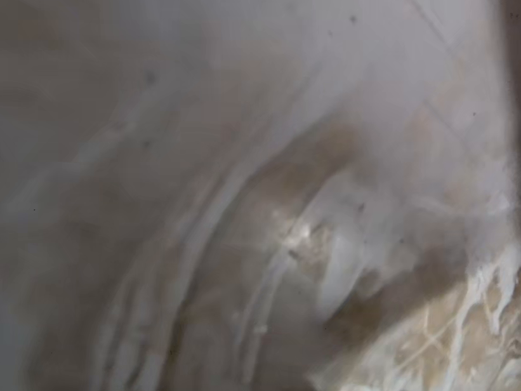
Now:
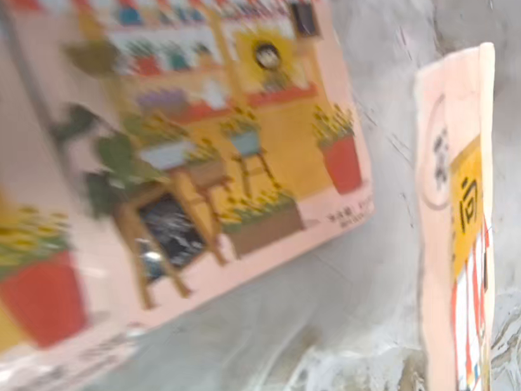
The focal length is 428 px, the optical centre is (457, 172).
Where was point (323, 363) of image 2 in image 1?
[377, 214]
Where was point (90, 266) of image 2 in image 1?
out of view
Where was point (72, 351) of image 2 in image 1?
out of view
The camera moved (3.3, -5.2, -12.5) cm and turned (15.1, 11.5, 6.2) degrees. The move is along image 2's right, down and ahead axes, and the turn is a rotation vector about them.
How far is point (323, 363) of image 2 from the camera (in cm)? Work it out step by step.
In image 1: (377, 214)
Lens distortion: small, but non-square pixels can throw off triangulation
Depth ≈ 20.4 cm
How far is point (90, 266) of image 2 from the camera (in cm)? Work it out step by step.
In image 1: out of view, so can't triangulate
Depth ≈ 13.5 cm
